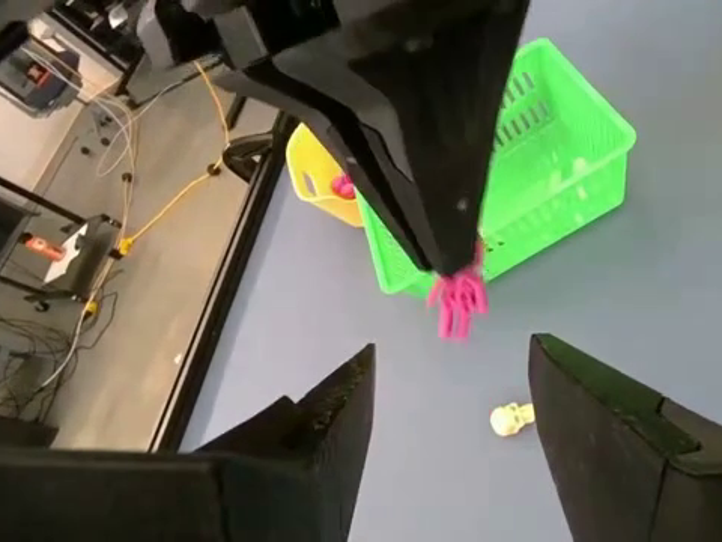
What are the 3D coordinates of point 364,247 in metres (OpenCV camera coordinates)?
(0.004, -0.018, 0.385)

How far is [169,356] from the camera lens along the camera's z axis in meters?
2.24

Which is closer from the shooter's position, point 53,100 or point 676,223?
point 676,223

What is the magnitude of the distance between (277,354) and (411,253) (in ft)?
0.89

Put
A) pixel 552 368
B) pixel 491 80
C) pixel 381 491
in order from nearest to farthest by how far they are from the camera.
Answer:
pixel 552 368 < pixel 491 80 < pixel 381 491

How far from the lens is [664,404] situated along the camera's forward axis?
0.07 metres

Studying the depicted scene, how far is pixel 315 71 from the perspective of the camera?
0.10m

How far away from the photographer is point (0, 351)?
2.90 meters

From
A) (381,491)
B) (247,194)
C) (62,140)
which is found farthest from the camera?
(62,140)

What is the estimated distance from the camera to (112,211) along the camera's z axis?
351.6cm

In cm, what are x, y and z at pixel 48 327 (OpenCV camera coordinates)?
(-194.9, 35.4, 317.6)

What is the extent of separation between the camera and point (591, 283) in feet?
0.85

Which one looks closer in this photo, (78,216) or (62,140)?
(78,216)

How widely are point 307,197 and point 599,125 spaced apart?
20.5 centimetres

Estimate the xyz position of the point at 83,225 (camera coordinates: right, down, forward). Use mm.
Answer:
(-1923, -319, 3521)

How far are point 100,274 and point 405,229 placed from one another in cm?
351.2

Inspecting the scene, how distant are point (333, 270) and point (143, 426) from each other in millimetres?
2035

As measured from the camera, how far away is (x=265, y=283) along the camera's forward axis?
0.45 meters

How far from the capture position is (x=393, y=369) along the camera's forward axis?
1.035 ft

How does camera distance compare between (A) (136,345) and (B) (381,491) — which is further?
(A) (136,345)

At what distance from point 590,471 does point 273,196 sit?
1.514 ft

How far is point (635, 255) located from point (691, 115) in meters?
0.09

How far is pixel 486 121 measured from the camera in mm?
119
